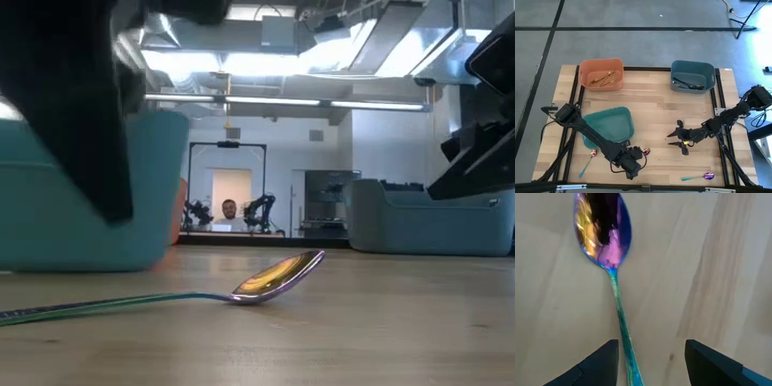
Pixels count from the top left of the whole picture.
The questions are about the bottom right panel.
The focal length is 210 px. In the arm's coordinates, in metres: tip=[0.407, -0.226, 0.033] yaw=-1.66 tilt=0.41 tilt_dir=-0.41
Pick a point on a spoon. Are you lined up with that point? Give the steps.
Spoon: at (602, 228)
Where the gripper would land: (639, 340)
Gap right in the picture ≈ -0.026 m
Gap up in the picture ≈ 0.074 m
Picture right, in the arm's axes = (cos(yaw), sin(yaw)) = (cos(-1.66), sin(-1.66)) = (-0.089, -0.996)
Picture up, in the arm's axes = (-sin(yaw), cos(yaw)) = (0.996, -0.089)
Move = gap right × picture right + gap up × picture up = -0.026 × (-0.089, -0.996) + 0.074 × (0.996, -0.089) = (0.076, 0.019) m
Target = tip + move = (0.407, -0.226) + (0.076, 0.019) = (0.483, -0.207) m
Distance to move = √(0.076² + 0.019²) = 0.078 m
Lined up (within 0.02 m)? 0.078 ≥ 0.02, so no
